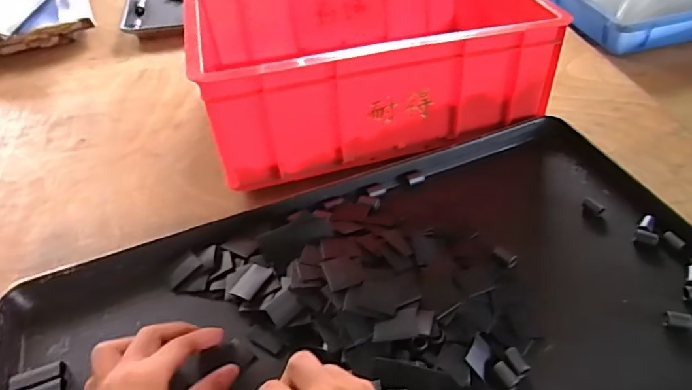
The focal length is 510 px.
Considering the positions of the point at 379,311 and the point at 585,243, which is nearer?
the point at 379,311

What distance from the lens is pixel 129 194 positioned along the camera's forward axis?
23.77 inches

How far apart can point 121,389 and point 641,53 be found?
856 mm

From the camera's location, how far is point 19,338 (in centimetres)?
46.9

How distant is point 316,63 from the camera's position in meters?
0.487

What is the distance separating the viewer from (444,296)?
42.9cm

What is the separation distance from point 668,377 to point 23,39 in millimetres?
946

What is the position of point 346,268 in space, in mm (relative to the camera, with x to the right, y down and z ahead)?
(3, 62, 446)

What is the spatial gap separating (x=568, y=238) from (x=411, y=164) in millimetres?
186

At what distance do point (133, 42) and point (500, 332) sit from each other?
73.3cm

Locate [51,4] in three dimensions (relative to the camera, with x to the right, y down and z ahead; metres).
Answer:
(-0.475, -0.315, 0.889)

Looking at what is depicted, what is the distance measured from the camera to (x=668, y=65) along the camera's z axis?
0.745 m

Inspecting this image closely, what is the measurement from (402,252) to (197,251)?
0.195 meters

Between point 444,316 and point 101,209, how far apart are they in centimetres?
39.0

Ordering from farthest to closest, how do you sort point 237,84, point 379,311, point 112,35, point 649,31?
1. point 112,35
2. point 649,31
3. point 237,84
4. point 379,311

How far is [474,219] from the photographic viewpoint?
1.738ft

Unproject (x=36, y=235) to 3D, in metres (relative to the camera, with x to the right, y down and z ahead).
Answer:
(-0.307, 0.039, 0.568)

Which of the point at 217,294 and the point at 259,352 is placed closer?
the point at 259,352

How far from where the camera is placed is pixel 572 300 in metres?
0.445

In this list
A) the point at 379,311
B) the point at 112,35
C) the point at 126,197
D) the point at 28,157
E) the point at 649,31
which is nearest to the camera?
the point at 379,311

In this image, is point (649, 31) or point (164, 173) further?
point (649, 31)

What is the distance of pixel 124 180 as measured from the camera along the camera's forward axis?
0.623 m

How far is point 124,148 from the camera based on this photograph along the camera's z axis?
666 millimetres
